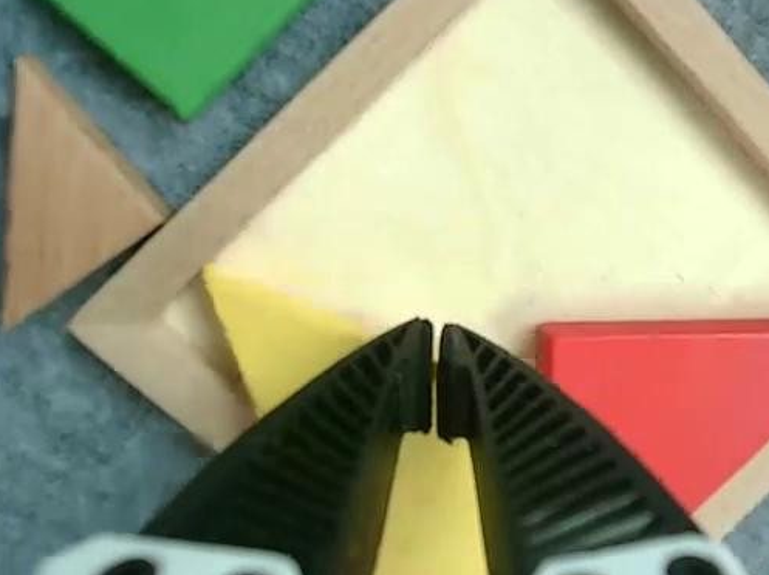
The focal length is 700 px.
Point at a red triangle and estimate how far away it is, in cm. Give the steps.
Pixel: (693, 394)
Opposite edges: (707, 322), (710, 497)
Span in pixels = sqrt((710 - 707)^2 + (497 - 322)^2) = 175 px
Actual span: about 3.7 cm
Depth = focal length * actual span / span in pixels = 700 * 3.7 / 175 = 14.8 cm
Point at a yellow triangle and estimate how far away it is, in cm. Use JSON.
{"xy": [283, 340], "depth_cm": 12.6}
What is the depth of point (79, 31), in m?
0.122
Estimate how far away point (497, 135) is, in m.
0.132
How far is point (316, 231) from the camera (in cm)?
13.1
